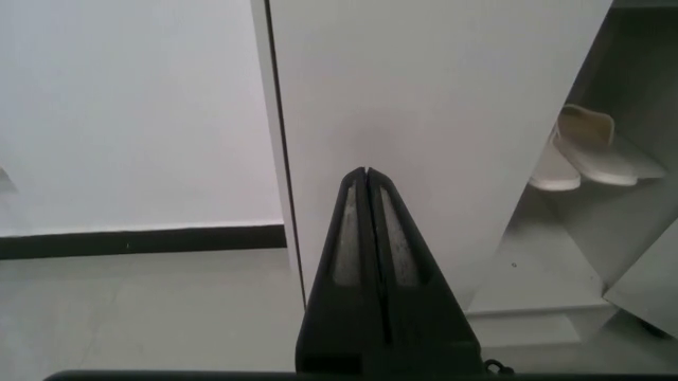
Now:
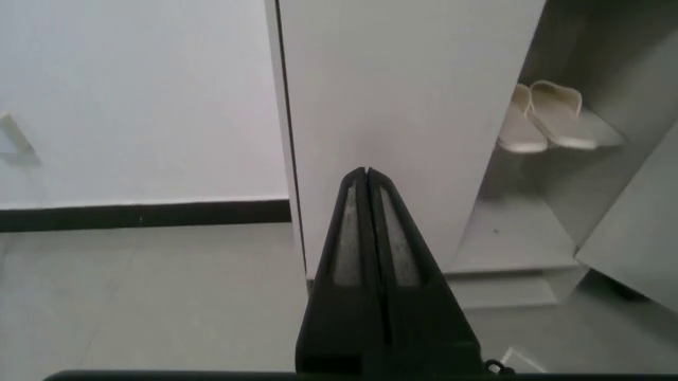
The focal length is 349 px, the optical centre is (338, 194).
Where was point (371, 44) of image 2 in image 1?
[383, 79]
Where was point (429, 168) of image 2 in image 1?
[448, 213]
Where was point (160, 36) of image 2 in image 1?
[142, 54]
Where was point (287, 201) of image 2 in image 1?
[282, 225]
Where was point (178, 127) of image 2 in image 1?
[165, 151]
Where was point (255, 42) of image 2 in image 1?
[249, 60]
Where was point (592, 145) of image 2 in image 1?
[632, 180]
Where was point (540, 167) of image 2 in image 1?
[561, 192]
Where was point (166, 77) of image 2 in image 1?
[151, 98]
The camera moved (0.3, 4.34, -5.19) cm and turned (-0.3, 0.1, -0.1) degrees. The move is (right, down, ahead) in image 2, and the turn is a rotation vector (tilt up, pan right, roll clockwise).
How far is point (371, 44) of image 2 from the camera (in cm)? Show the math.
Match in image 1: (383, 79)
Lens distortion: small
With the camera's turn undone = (383, 79) rotated by (0.3, -0.1, 0.1) degrees = (383, 77)
Shift in y = 77 − 44 = 33 px
Pixels from centre = 77 − 194 = -117 px
Depth = (focal length × move down − pixels from centre × move ahead) ÷ shift = (349 × 4.34 − (-117) × (-5.19)) ÷ 33 = (1514.66 − 607.23) ÷ 33 = 907.43 ÷ 33 = 27.5 cm
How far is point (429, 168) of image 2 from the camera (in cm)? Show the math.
Match in image 1: (448, 213)
Lens distortion: small
With the camera's turn undone = (448, 213) rotated by (0.3, -0.1, 0.1) degrees = (447, 211)
Shift in y = 211 − 168 = 43 px
Pixels from centre = 211 − 194 = 17 px
Depth = (focal length × move down − pixels from centre × move ahead) ÷ shift = (349 × 4.34 − 17 × (-5.19)) ÷ 43 = (1514.66 − (-88.23)) ÷ 43 = 1602.89 ÷ 43 = 37.3 cm
